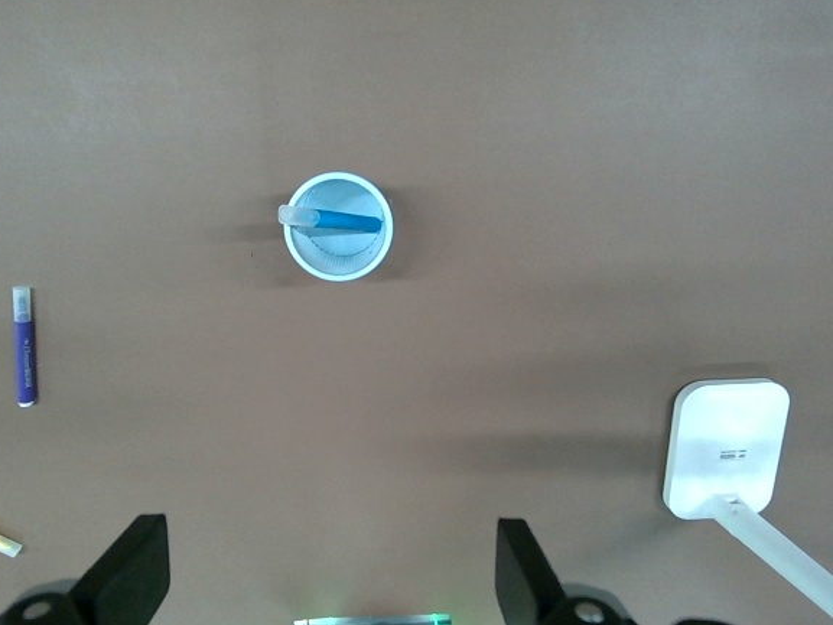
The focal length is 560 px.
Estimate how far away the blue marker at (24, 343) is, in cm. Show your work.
Actual span ≈ 13.1 cm
Edge pixels: (22, 286), (28, 405)
Span in the image = √((28 − 22)² + (405 − 286)²) = 119 px
Depth = focal length × actual span / span in the image = 560 × 13.1 / 119 = 61.6 cm
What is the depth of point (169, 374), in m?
0.60
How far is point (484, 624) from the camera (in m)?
0.70
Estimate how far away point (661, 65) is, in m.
0.52
